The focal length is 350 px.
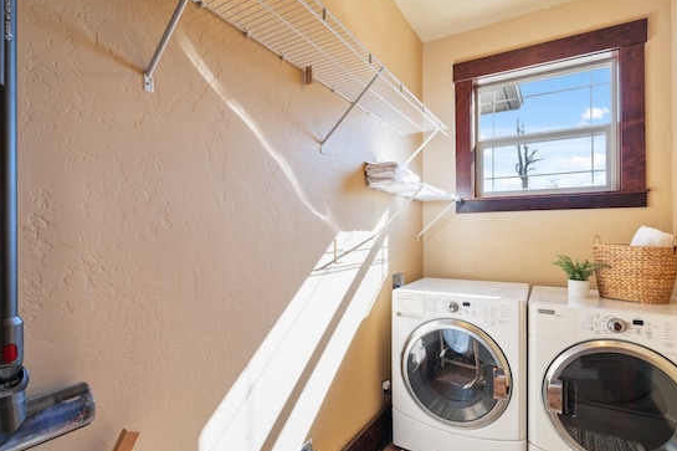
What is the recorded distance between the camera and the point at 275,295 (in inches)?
48.8

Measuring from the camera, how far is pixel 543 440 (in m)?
1.55

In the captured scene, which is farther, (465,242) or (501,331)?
(465,242)

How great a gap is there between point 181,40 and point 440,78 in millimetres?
2103

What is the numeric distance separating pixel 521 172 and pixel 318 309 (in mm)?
1805

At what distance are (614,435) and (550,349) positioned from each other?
1.38 ft

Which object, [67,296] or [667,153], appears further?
[667,153]

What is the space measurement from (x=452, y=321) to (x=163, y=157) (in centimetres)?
147

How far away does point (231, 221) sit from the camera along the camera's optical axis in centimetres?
108

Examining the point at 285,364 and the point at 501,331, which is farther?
the point at 501,331

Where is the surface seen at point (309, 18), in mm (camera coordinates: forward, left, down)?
(1303, 102, -757)

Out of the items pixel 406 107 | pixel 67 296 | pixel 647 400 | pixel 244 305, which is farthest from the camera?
pixel 406 107

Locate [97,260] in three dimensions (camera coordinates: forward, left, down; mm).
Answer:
(776, 524, 77)

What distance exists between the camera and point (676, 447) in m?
1.31

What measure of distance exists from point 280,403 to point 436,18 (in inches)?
98.5

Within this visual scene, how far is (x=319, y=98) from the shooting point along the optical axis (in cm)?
149

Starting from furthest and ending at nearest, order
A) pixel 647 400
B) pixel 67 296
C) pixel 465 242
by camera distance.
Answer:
pixel 465 242, pixel 647 400, pixel 67 296

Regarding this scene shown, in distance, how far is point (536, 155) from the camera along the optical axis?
2.36 meters

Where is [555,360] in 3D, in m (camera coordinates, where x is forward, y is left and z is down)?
(1.53, -1.00, 0.62)

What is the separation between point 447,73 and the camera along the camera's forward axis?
2.57 m

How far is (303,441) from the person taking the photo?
1.36 m

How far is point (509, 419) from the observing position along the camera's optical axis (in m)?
1.60

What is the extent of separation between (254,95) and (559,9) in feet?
7.30
